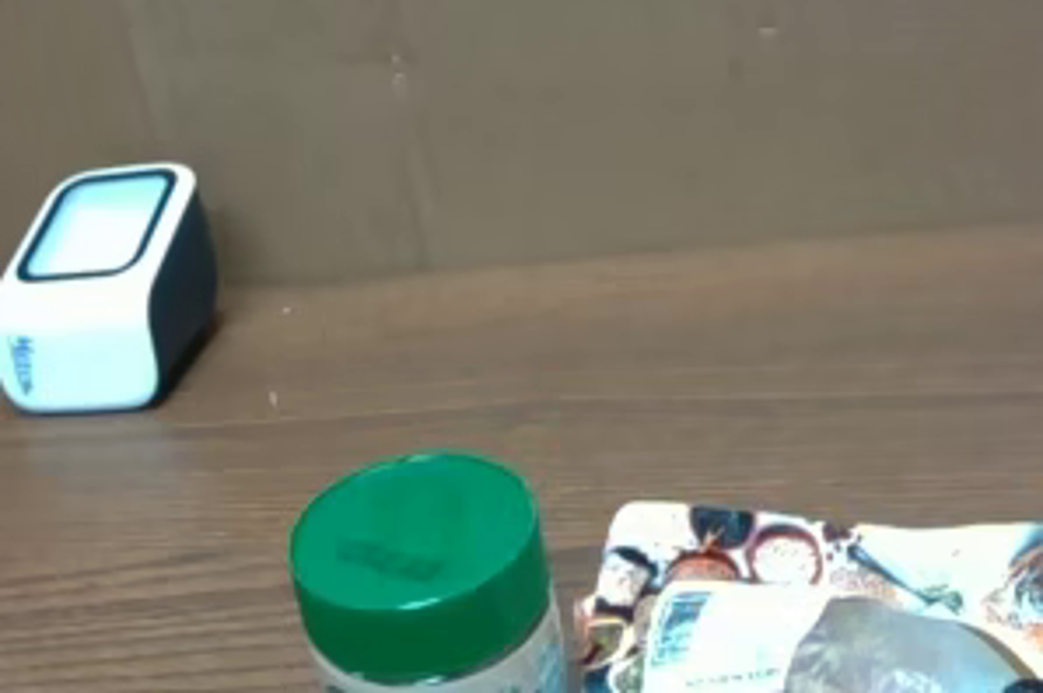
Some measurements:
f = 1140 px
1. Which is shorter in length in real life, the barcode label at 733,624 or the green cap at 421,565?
barcode label
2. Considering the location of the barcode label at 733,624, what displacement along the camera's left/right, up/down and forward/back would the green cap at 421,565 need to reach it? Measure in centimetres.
7.7 to the right, 1.6 down, 0.3 forward
